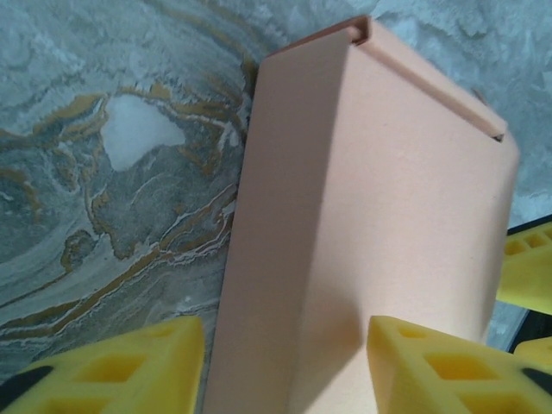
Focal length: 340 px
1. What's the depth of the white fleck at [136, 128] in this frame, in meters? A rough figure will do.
Around 0.09 meters.
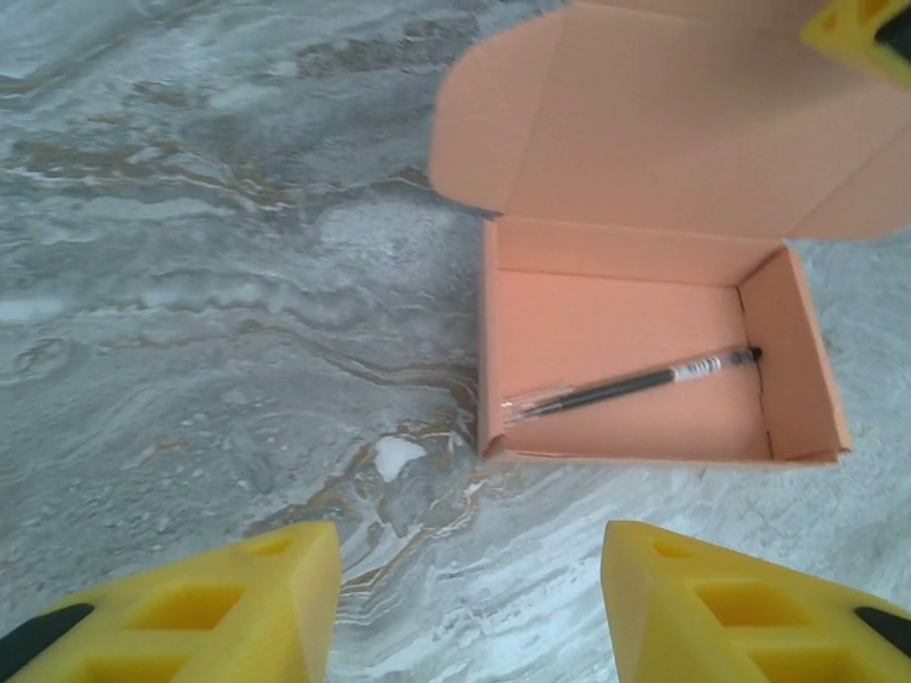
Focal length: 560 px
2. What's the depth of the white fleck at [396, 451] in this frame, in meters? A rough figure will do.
Around 0.25 meters.
